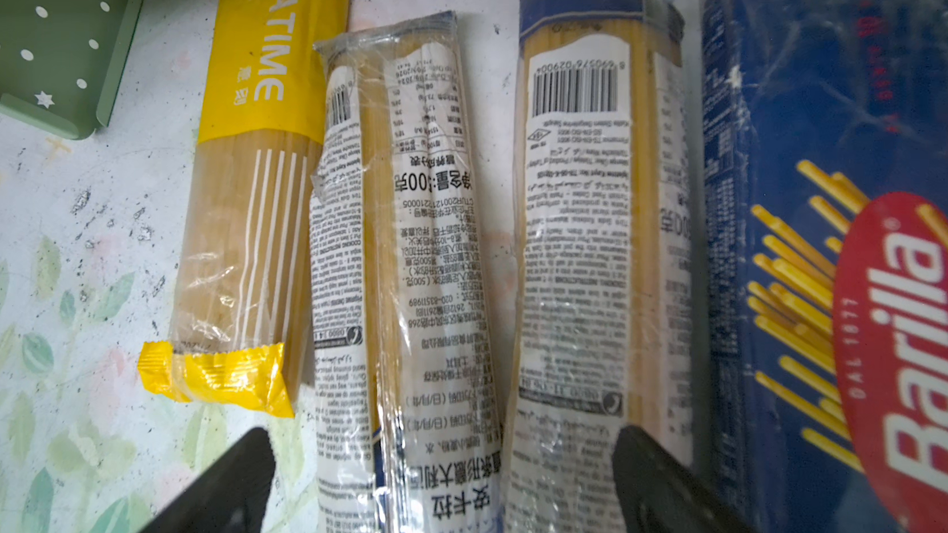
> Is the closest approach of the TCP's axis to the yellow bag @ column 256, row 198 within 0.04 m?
no
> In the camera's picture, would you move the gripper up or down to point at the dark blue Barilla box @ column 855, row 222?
Camera frame says up.
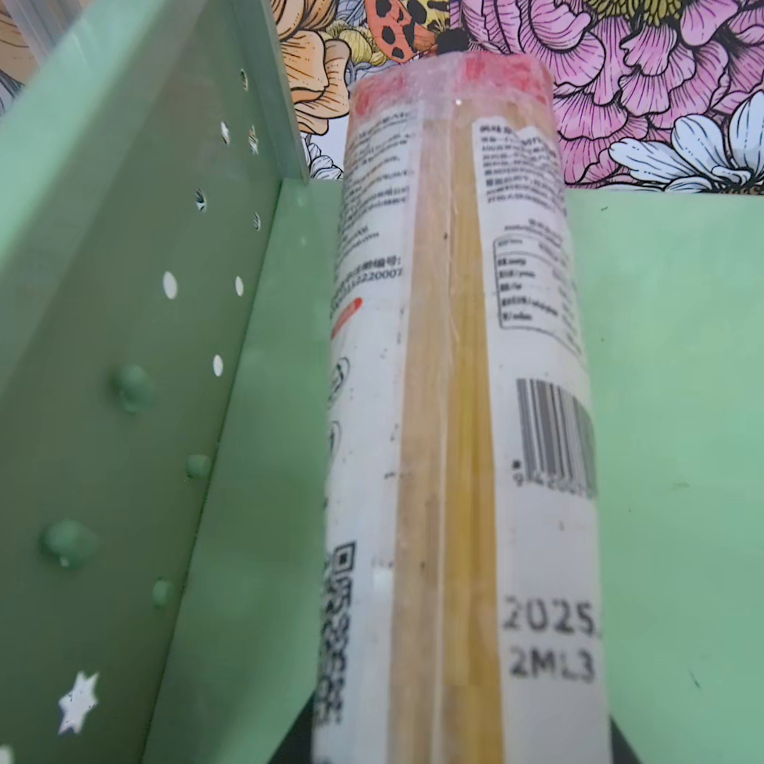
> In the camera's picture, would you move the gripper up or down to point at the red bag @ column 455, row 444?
Camera frame says up.
